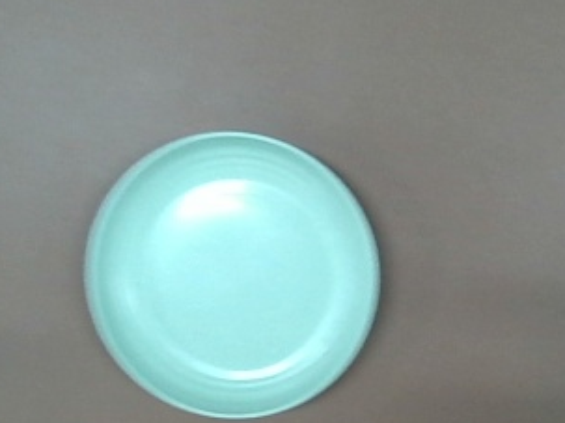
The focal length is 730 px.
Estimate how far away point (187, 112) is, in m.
0.508
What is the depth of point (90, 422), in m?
0.544
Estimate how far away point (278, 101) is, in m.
0.507
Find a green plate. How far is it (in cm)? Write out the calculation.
Location: (232, 259)
Edges: (86, 274), (379, 274)
Size in pixels = 379 - 86 = 293 px
Physical size ≈ 20.4 cm
Distance from the camera = focal length · physical size / size in pixels = 730 · 20.4 / 293 = 50.8 cm
